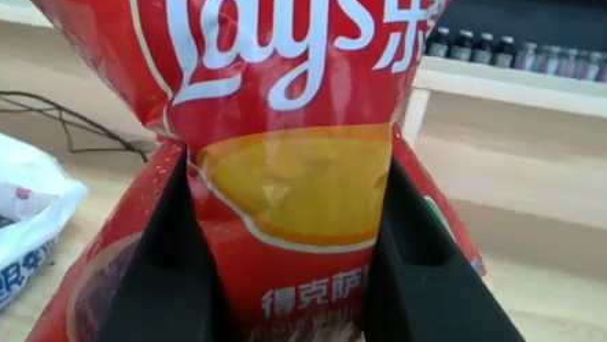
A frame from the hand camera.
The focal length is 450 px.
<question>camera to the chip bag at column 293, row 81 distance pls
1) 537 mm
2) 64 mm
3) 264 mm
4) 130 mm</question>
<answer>2)</answer>
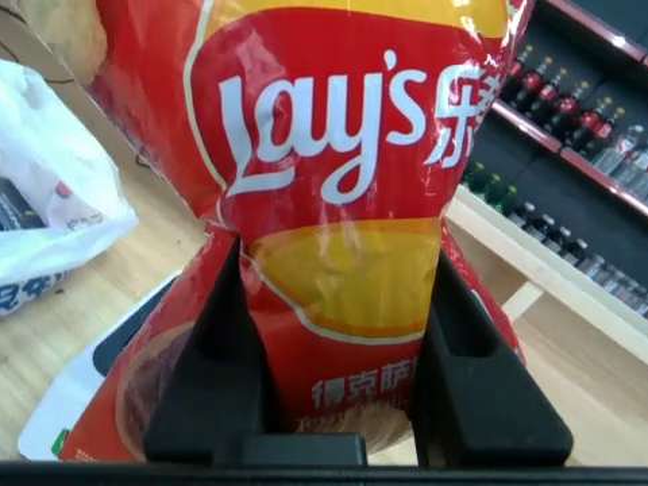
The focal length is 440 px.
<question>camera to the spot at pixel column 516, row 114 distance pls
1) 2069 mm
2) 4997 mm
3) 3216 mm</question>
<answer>1)</answer>
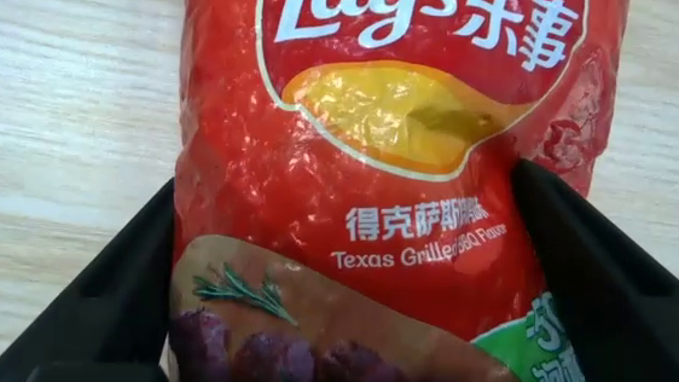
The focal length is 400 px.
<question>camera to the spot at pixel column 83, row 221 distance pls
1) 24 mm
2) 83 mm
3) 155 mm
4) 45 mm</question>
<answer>3)</answer>
